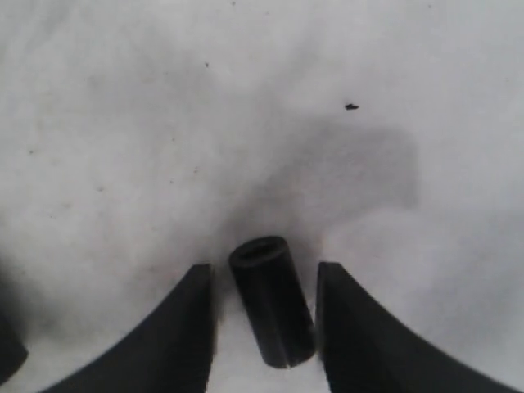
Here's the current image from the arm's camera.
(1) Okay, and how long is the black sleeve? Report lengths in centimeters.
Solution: 3.8 centimeters.
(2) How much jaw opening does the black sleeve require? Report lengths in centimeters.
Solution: 1.8 centimeters.
